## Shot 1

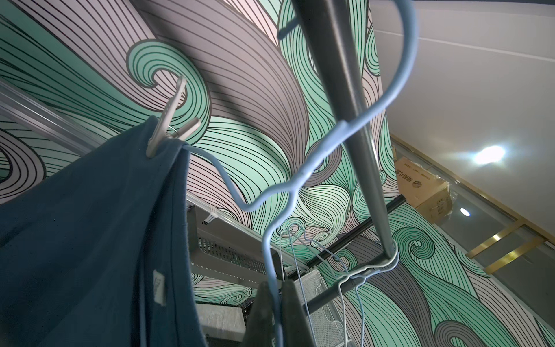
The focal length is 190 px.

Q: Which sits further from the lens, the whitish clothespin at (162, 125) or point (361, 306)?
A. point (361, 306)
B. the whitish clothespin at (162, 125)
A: A. point (361, 306)
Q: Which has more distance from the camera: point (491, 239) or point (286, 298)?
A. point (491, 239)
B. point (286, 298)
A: A. point (491, 239)
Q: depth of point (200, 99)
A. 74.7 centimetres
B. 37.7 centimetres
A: B. 37.7 centimetres
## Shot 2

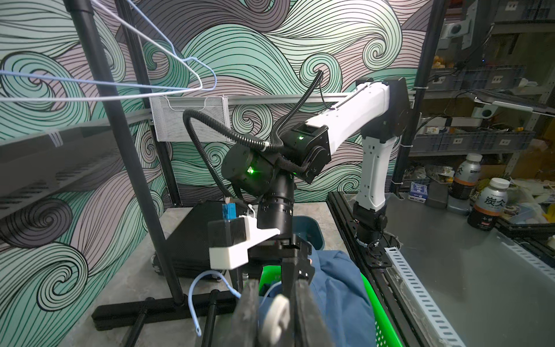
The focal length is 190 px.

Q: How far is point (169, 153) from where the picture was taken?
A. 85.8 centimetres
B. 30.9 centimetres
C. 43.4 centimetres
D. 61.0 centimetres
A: A. 85.8 centimetres
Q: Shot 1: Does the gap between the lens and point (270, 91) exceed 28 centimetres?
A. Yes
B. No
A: A. Yes
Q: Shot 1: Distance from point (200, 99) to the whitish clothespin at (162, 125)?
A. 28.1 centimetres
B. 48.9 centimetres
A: A. 28.1 centimetres
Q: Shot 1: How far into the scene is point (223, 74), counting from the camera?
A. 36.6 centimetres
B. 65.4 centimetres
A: A. 36.6 centimetres
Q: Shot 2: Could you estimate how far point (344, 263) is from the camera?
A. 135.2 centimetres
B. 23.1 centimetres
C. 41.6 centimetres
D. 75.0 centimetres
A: C. 41.6 centimetres
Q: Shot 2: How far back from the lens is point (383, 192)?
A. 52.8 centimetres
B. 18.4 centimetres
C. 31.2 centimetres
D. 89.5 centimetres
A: A. 52.8 centimetres
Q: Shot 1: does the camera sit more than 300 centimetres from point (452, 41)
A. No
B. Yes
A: A. No
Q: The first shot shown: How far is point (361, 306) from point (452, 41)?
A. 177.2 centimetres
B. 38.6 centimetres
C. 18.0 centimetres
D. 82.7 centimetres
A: A. 177.2 centimetres
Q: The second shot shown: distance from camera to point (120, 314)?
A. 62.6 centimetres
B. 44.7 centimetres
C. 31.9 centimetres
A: B. 44.7 centimetres
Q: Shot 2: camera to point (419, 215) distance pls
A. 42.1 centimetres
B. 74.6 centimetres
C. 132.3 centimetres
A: B. 74.6 centimetres
